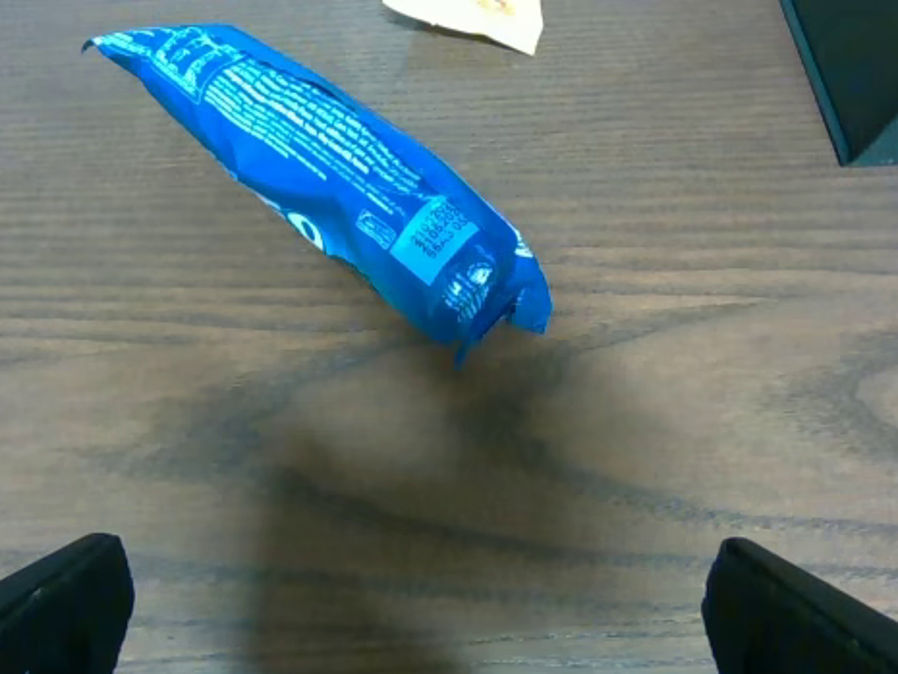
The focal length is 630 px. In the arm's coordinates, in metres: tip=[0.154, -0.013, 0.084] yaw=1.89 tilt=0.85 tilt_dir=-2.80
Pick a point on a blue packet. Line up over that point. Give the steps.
Blue packet: at (354, 182)
Spot straight below the gripper: (417, 589)
Error right in the picture ≈ -0.018 m
Error up in the picture ≈ 0.114 m
Picture right, in the arm's axes = (cos(yaw), sin(yaw)) = (cos(1.89), sin(1.89)) = (-0.314, 0.949)
Picture up, in the arm's axes = (-sin(yaw), cos(yaw)) = (-0.949, -0.314)
Move = error right × picture right + error up × picture up = -0.018 × (-0.314, 0.949) + 0.114 × (-0.949, -0.314) = (-0.103, -0.053) m
Target = tip + move = (0.154, -0.013) + (-0.103, -0.053) = (0.051, -0.066) m
Length of the move = √((-0.103)² + (-0.053)²) = 0.116 m
Lined up before the move (within 0.02 m)? 0.116 ≥ 0.02, so no
